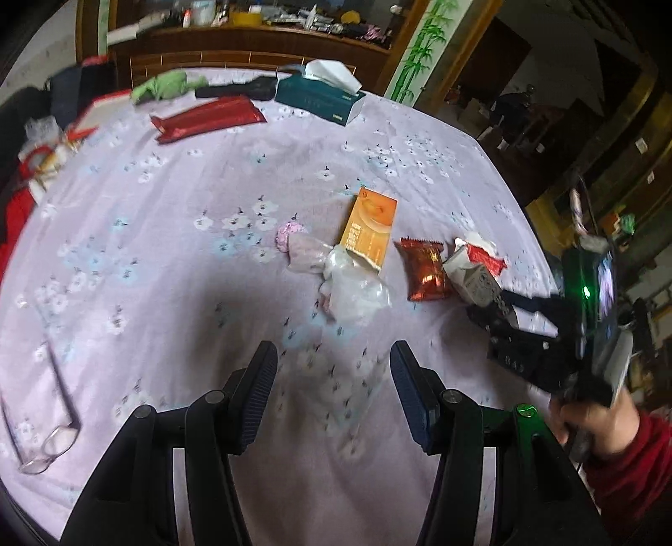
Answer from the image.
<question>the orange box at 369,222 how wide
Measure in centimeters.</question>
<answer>4.6 cm</answer>
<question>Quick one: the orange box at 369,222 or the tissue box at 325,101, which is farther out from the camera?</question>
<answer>The tissue box</answer>
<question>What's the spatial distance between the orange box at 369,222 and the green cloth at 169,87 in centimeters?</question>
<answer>45.3 cm</answer>
